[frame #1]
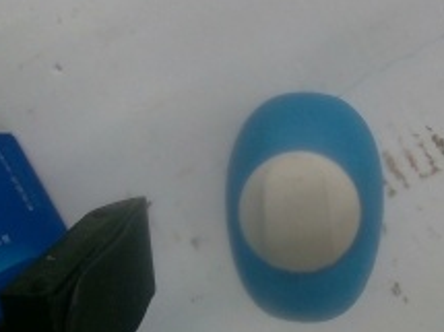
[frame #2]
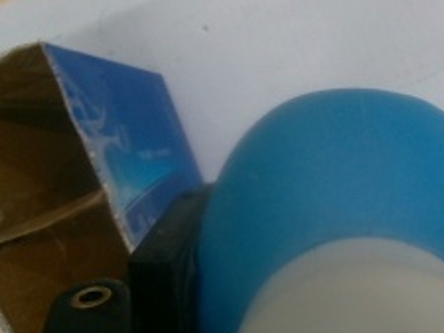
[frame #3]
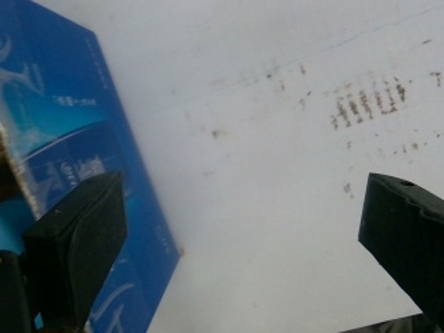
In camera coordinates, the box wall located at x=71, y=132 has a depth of 19.5 cm.
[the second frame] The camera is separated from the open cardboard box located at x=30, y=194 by 34.4 cm.
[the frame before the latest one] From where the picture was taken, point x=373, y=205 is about 6.9 cm away.
